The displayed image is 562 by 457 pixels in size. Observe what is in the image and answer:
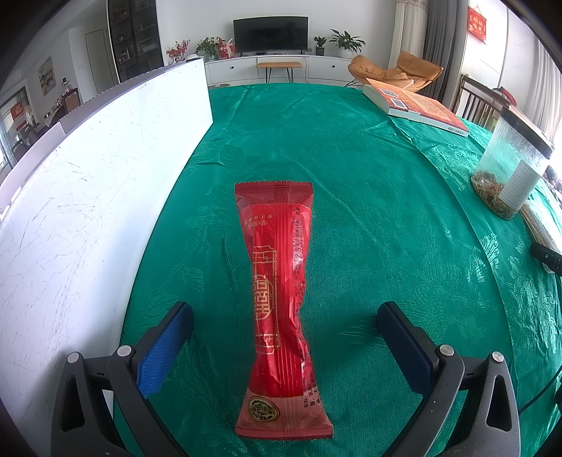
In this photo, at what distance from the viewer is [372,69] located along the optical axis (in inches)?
58.13

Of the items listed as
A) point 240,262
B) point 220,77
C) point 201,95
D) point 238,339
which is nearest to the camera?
point 238,339

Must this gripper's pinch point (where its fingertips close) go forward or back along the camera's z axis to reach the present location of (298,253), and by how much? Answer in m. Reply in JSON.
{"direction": "back", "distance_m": 0.031}

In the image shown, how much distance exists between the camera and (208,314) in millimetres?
126

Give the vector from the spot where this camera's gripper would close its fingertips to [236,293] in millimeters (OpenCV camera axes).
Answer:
(-30, -2, 4)

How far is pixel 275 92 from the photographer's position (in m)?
0.342

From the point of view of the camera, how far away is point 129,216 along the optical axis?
0.132 meters

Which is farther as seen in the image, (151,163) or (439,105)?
(439,105)

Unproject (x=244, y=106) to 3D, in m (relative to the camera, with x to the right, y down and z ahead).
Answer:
(-0.064, -0.225, 0.304)

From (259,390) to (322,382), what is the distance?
4.3cm

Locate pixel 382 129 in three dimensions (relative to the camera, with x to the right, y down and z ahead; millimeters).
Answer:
(144, -164, 261)

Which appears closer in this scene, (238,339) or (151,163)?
(238,339)

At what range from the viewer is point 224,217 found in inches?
6.62

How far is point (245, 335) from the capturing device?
0.392 ft

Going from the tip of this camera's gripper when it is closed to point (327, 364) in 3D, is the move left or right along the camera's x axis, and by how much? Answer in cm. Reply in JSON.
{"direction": "right", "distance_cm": 2.6}

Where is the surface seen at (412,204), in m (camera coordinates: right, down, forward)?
(0.123, -0.037, 0.178)

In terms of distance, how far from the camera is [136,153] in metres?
0.129

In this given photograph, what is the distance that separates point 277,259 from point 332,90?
43.5 cm

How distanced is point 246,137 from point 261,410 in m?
0.263

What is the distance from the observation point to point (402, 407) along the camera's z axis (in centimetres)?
8.8

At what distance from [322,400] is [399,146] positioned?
28.7 cm

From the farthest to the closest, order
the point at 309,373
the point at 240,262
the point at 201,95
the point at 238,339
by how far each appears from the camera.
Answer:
1. the point at 201,95
2. the point at 240,262
3. the point at 238,339
4. the point at 309,373

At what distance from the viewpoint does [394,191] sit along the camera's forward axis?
186mm

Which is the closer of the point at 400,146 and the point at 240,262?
the point at 240,262

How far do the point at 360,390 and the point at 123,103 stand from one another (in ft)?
0.782

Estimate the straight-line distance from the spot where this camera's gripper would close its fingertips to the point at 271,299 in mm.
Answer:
41

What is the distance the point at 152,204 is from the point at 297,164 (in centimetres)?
14.1
